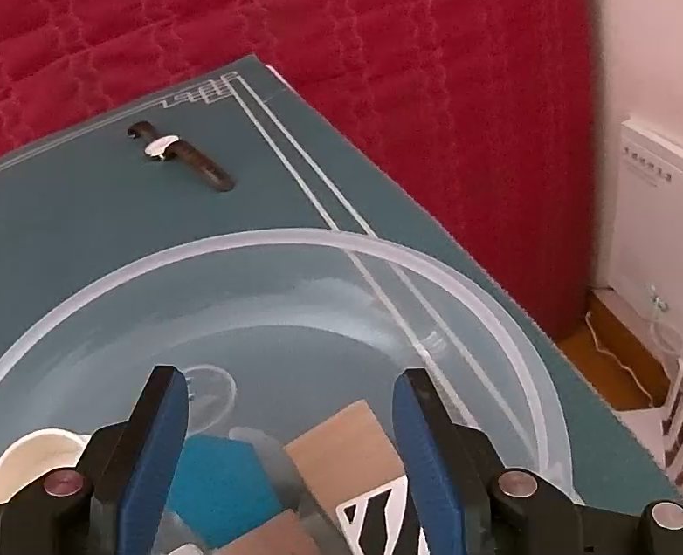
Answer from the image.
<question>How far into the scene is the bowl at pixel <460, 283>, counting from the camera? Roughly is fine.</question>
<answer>Its depth is about 195 mm.</answer>
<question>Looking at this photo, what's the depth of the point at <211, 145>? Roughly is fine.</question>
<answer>411 mm, roughly.</answer>
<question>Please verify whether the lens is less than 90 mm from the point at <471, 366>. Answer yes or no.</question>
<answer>no</answer>
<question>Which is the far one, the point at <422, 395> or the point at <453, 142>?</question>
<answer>The point at <453, 142> is deeper.</answer>
